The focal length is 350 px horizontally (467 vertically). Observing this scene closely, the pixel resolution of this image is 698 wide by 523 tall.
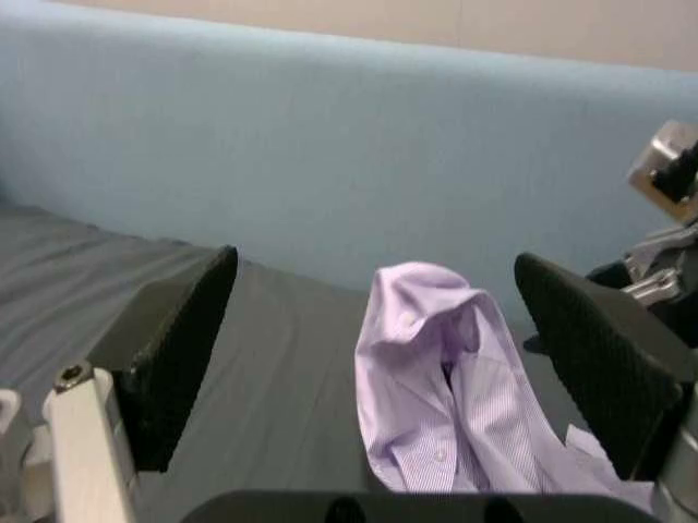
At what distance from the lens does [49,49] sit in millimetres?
797

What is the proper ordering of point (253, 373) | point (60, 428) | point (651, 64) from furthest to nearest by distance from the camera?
point (651, 64)
point (253, 373)
point (60, 428)

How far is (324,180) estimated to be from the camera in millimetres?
735

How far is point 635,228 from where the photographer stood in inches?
25.09

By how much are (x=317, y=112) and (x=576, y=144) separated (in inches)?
18.69

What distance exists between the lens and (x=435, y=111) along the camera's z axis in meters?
0.663

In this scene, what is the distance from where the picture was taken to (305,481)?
0.370 meters

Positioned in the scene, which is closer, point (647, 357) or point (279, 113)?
point (647, 357)

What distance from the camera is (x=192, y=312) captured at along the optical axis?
0.096m

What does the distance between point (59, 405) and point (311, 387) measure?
42.0 centimetres

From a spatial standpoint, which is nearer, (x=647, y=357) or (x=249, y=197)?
(x=647, y=357)

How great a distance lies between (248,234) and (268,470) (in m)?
0.491

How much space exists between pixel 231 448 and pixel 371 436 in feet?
0.506

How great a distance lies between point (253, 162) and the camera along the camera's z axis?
759mm

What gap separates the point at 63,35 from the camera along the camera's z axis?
30.76 inches

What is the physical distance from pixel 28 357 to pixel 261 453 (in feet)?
1.054

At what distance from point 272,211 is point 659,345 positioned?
0.736 metres

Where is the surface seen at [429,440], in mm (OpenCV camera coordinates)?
(86, 137, 361)

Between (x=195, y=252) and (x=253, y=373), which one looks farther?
(x=195, y=252)

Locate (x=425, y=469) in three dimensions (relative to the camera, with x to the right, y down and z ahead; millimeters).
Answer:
(79, 151, 344)

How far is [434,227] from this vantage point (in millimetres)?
709

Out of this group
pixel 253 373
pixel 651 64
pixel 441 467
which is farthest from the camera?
pixel 651 64

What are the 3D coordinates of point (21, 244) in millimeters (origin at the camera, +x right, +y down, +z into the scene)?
(-615, -24, 680)
